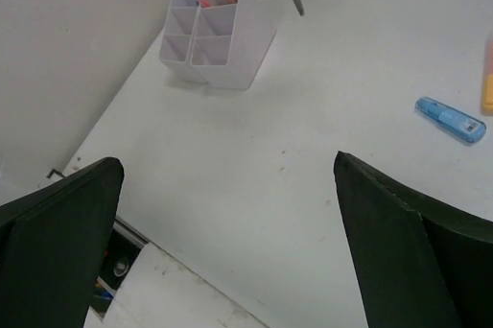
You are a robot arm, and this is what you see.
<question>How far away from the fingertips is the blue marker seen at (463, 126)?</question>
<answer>37.5 centimetres.</answer>
